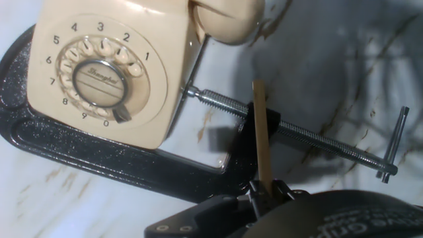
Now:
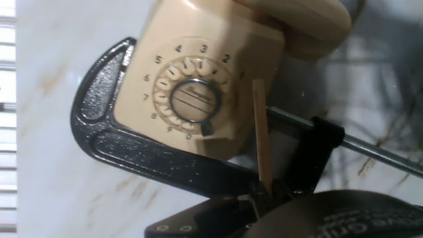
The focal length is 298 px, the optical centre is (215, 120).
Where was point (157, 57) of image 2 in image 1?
[55, 37]
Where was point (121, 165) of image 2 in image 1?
[48, 155]
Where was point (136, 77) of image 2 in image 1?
[39, 59]
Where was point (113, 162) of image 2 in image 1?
[39, 152]
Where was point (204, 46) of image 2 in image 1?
[101, 24]
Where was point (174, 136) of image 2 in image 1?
[91, 123]
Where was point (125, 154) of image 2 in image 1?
[51, 143]
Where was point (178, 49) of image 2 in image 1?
[74, 28]
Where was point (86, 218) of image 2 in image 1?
[15, 210]
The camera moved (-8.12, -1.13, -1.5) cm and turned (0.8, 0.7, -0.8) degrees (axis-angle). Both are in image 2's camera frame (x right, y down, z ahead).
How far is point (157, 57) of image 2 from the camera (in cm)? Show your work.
In image 1: (55, 37)
Lens distortion: small
With the camera's turn undone = (55, 37) rotated by (-0.8, -0.7, 0.8) degrees = (52, 39)
Disparity in x = 52 − 157 = -105 px
Pixels from centre = 52 − 215 = -163 px
Depth = (focal length × move right − pixels from centre × move ahead) / disparity = (298 × (-8.12) − (-163) × (-1.5)) / (-105) = (-2419.76 − 244.5) / (-105) = -2664.26 / (-105) = 25.4 cm
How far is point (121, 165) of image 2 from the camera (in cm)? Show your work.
In image 1: (48, 155)
Lens distortion: small
With the camera's turn undone = (48, 155) rotated by (-0.8, -0.7, 0.8) degrees = (42, 157)
Disparity in x = 42 − 121 = -79 px
Pixels from centre = 42 − 215 = -173 px
Depth = (focal length × move right − pixels from centre × move ahead) / disparity = (298 × (-8.12) − (-173) × (-1.5)) / (-79) = (-2419.76 − 259.5) / (-79) = -2679.26 / (-79) = 33.9 cm
